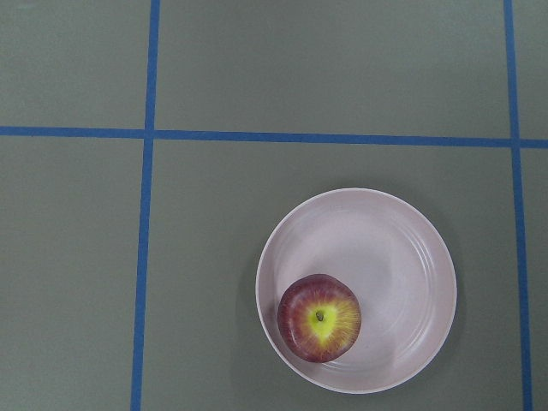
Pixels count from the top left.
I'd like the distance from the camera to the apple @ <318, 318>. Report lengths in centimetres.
34.6 cm.
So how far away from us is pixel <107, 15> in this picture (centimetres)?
44.1 cm.
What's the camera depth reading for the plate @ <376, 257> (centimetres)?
41.8 cm.
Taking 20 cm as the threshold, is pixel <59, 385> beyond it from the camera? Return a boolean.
True
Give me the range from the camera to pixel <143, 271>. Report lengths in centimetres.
41.4 cm.
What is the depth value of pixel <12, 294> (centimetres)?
40.8 cm.
